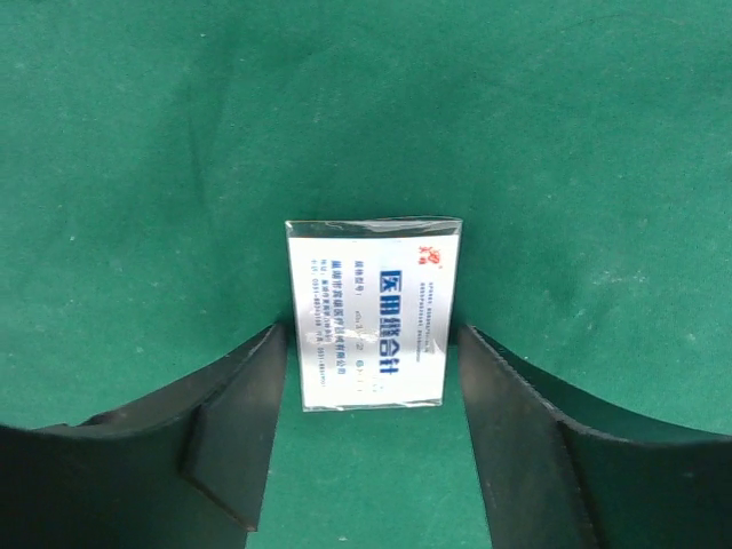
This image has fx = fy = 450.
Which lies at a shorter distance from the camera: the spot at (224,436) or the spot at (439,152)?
the spot at (224,436)
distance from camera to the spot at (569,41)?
~10.9 cm
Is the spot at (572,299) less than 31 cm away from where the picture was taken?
yes
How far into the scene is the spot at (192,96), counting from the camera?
~11.5 cm
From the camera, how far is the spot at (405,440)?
~17.7 cm
